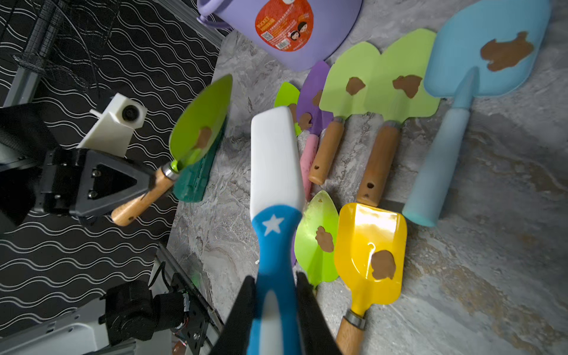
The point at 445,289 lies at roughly 16.8 cm from the camera.
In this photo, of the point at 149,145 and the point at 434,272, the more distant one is the point at 149,145.
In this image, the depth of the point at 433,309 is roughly 17.0 cm.
